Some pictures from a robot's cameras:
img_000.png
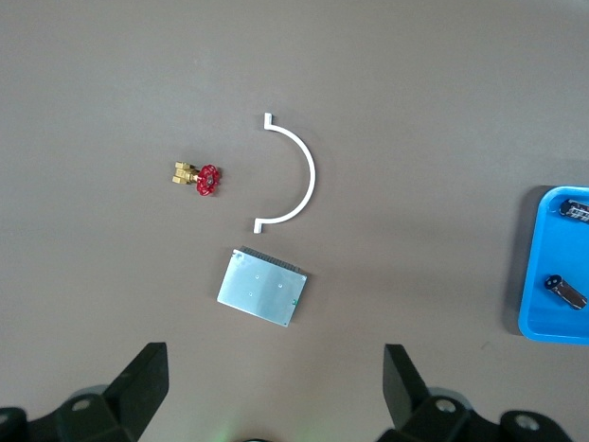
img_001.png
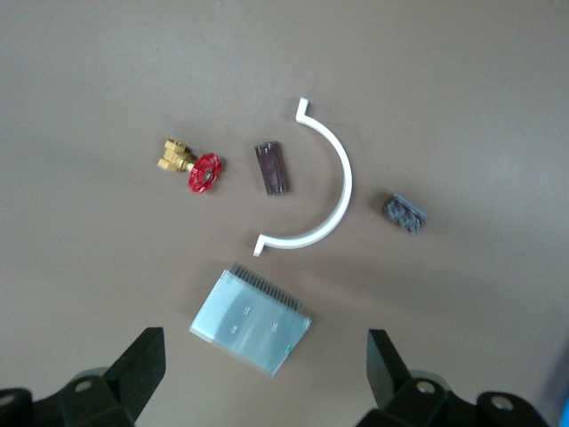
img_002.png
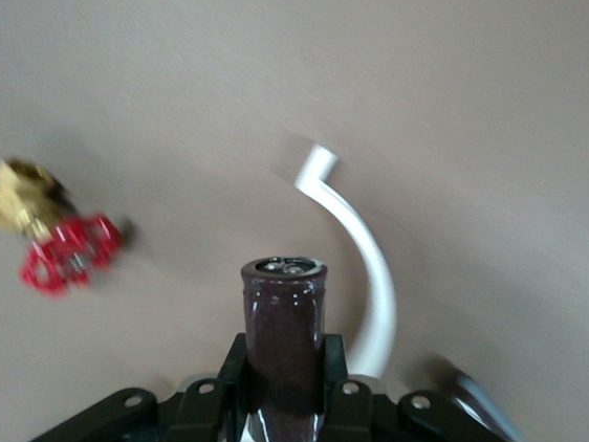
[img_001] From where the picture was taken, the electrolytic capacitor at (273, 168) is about 41.8 cm away.
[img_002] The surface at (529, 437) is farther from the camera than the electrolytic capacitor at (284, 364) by 12.2 cm.
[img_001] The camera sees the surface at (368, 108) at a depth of 41.2 cm.
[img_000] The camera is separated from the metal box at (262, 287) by 62.1 cm.
